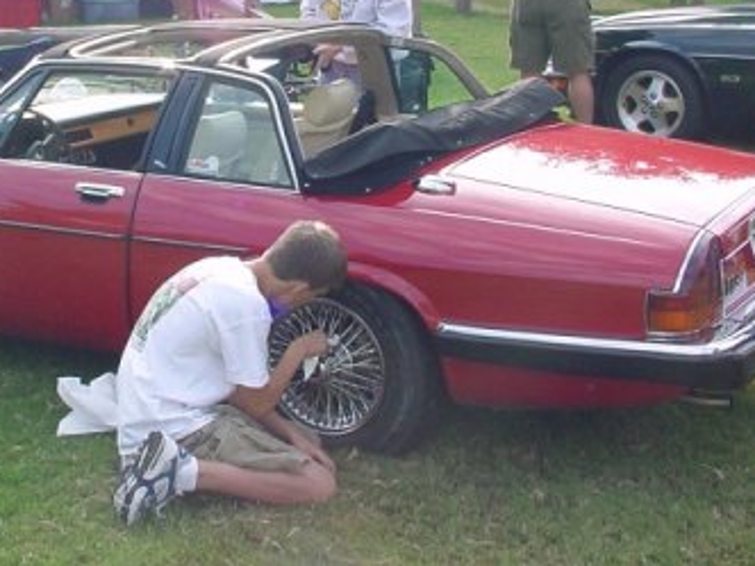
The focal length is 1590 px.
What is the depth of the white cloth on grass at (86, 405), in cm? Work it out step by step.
Edges: (77, 377), (77, 436)
Real span ≈ 19.8 cm
Apparent span = 436 - 377 = 59 px
Depth = focal length × real span / apparent span = 1590 × 19.8 / 59 = 533.6 cm
